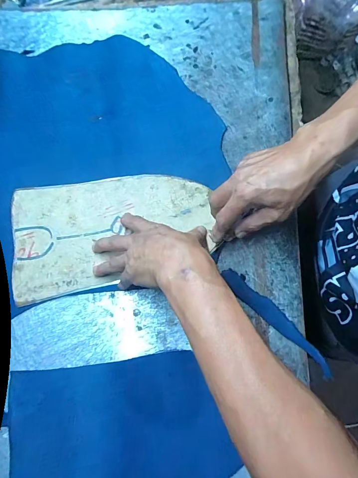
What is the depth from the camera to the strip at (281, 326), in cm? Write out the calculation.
Opposite edges: (221, 272), (330, 372)
Physical span across the view: about 18.7 cm
Apparent span = sqrt((330 - 221)^2 + (372 - 272)^2) = 148 px
Focal length: about 300 px
Depth = focal length * physical span / apparent span = 300 * 18.7 / 148 = 37.9 cm
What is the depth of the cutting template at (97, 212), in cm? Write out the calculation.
Opposite edges: (13, 247), (214, 222)
Physical span across the view: about 28.4 cm
Apparent span = sqrt((214 - 13)^2 + (247 - 222)^2) = 203 px
Depth = focal length * physical span / apparent span = 300 * 28.4 / 203 = 42.0 cm
